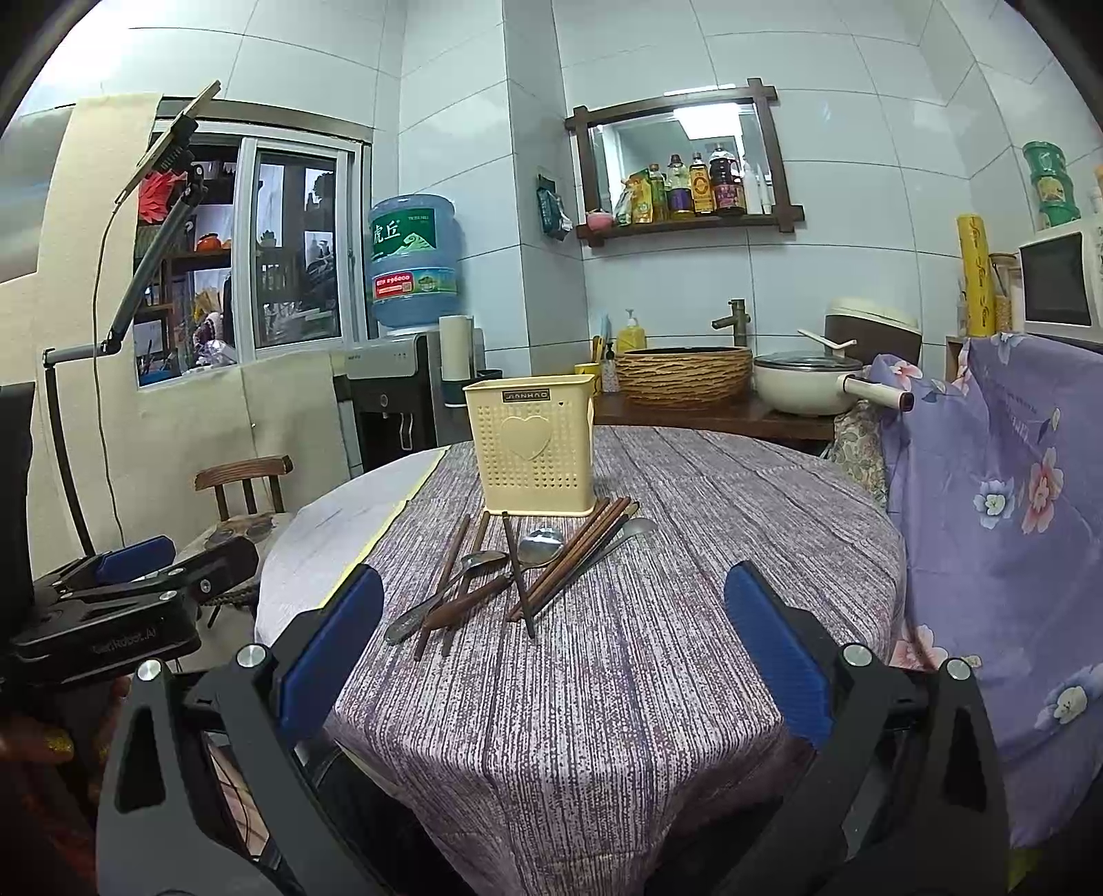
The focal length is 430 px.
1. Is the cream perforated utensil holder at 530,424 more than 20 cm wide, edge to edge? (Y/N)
N
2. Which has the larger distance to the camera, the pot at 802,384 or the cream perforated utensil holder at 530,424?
I'd go with the pot.
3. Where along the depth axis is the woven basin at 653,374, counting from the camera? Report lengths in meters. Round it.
Its depth is about 1.00 m.
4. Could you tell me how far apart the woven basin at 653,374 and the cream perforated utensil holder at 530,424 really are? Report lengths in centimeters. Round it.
I get 62 cm.
